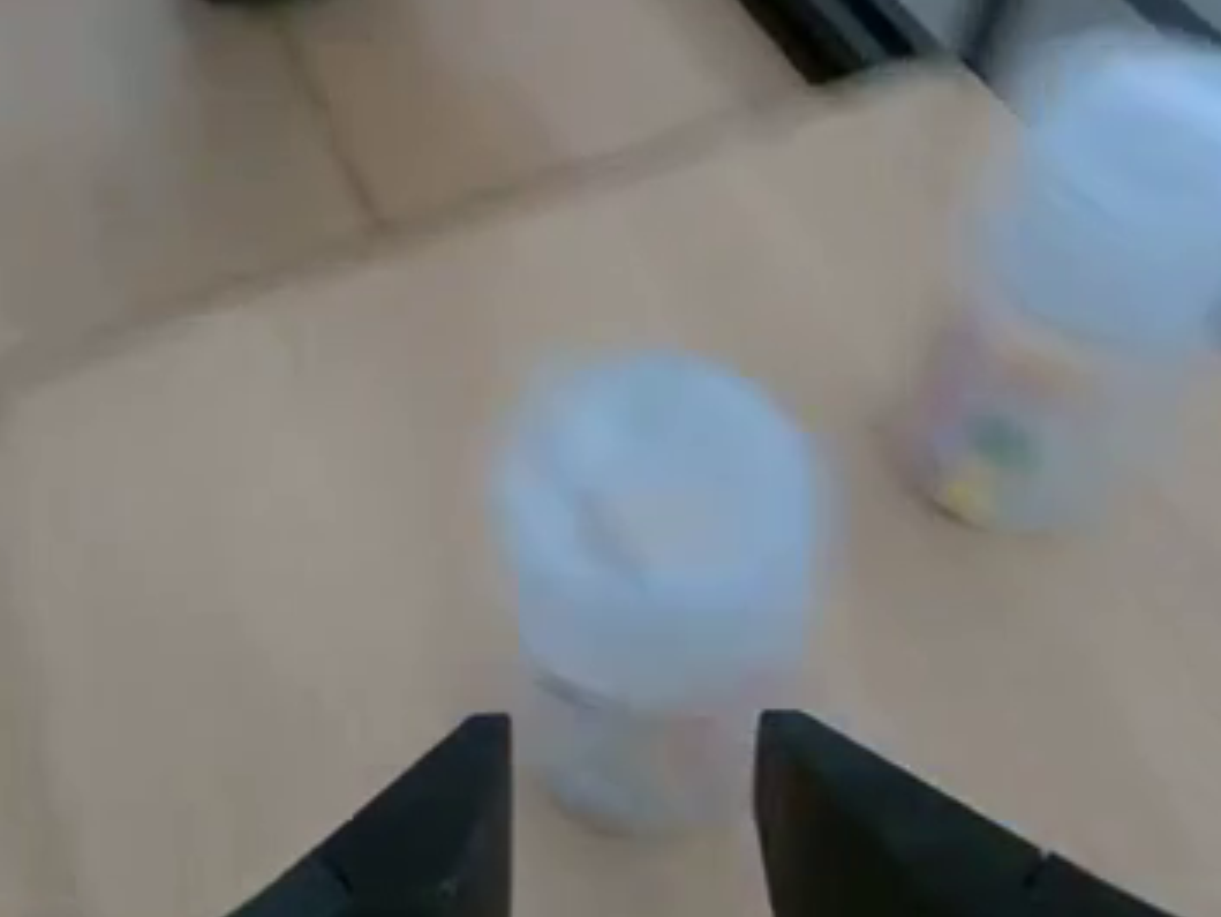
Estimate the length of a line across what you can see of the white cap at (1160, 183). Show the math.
Actual size ≈ 3.6 cm
Endpoints: (1124, 351), (1191, 44)
Size in the image = √((1191 − 1124)² + (351 − 44)²) = 314 px
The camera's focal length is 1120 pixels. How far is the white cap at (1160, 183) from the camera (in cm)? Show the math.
Depth = focal length × actual size / size in the image = 1120 × 3.6 / 314 = 12.8 cm
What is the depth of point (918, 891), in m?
0.07
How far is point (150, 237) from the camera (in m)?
0.27
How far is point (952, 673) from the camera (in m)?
0.15
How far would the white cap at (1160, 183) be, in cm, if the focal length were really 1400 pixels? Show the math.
Depth = focal length × actual size / size in the image = 1400 × 3.6 / 314 = 16.1 cm
